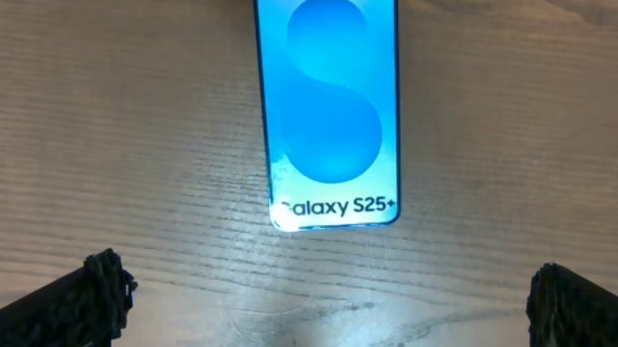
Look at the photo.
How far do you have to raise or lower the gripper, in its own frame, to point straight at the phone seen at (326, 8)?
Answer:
1.3 in up
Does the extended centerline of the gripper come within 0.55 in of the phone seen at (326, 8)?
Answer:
nope
